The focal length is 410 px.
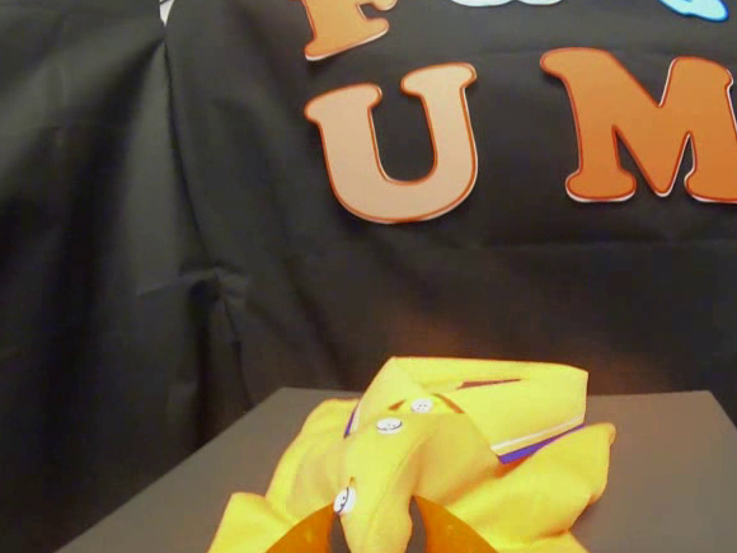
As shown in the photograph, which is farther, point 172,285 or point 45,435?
point 172,285

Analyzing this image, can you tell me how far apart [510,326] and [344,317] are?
0.319 meters

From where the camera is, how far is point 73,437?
19.87 inches

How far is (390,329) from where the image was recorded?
773 millimetres

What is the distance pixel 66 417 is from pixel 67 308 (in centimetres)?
21.0

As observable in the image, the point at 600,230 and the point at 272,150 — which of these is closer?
the point at 600,230

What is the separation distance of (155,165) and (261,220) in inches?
10.35

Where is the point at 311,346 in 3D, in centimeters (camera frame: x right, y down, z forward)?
(-11.9, 16.6, 83.9)

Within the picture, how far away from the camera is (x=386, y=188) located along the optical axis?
71.9 centimetres

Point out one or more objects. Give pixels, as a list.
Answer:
- grey board (696, 524)
- yellow shirt (444, 462)

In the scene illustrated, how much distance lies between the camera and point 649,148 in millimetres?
531

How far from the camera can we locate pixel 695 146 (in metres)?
0.494

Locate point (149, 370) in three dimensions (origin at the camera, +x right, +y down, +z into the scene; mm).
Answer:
(-409, 186, 661)

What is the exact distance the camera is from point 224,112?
77.2 cm

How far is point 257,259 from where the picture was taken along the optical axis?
80.9 centimetres

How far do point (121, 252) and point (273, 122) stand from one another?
1.345 feet

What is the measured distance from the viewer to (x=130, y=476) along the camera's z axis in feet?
1.891

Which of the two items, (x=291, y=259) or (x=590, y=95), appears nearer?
(x=590, y=95)
